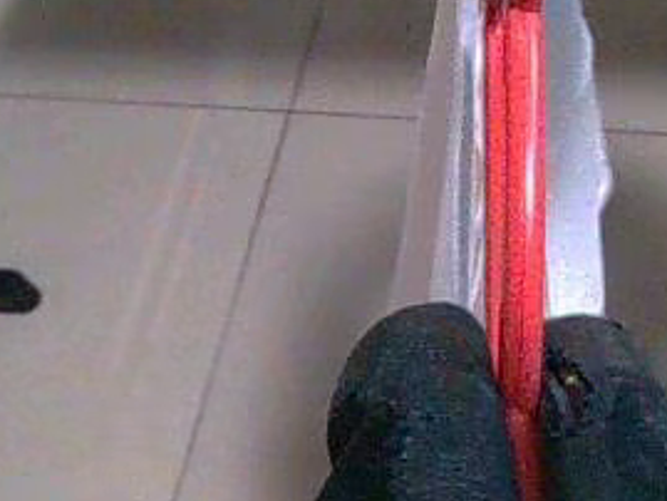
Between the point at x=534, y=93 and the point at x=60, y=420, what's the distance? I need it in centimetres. 98.8 cm.
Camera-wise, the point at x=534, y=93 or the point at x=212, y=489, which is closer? The point at x=534, y=93.
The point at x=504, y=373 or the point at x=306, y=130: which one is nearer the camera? The point at x=504, y=373.
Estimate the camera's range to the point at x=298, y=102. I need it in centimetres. 118.6 cm.
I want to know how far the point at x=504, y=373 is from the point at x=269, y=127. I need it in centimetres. 110.8 cm.
